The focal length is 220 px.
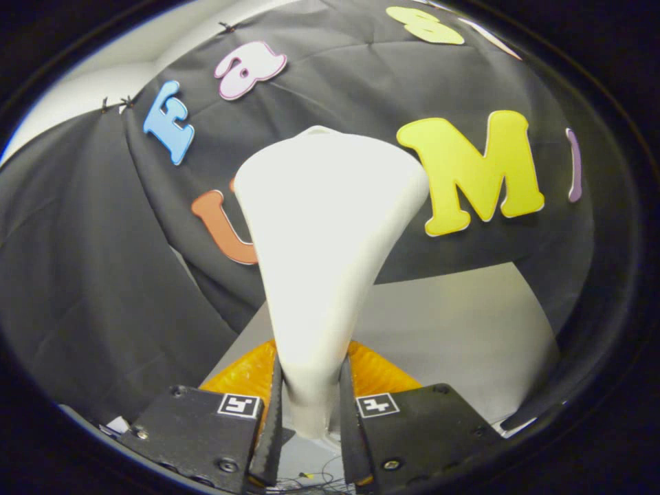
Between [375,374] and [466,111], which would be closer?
[375,374]

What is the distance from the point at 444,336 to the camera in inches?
9.15

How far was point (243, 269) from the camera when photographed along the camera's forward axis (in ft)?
2.22

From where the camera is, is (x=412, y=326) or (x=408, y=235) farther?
(x=408, y=235)

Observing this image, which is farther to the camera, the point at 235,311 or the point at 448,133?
the point at 235,311

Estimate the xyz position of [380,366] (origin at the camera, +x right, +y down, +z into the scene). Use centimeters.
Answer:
(2.7, 7.0, 9.6)

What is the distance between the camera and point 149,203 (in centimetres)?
54.8

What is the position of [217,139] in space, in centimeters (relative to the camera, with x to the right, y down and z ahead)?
(-28.7, -32.9, 45.8)

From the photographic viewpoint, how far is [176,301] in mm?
570

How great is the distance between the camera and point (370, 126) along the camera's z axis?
402 mm

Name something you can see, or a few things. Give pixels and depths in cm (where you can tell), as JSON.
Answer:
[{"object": "tabletop", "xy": [452, 329], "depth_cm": 23.6}, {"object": "steamer", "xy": [325, 254]}, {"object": "wall", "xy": [74, 288]}]

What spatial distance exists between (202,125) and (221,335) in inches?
31.56

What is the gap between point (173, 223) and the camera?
59.3 centimetres

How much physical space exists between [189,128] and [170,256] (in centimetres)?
47.2

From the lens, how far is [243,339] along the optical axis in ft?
1.13

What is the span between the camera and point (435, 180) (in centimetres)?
42.0

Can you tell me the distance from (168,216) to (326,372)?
74.1cm

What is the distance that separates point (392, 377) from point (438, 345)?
186 millimetres
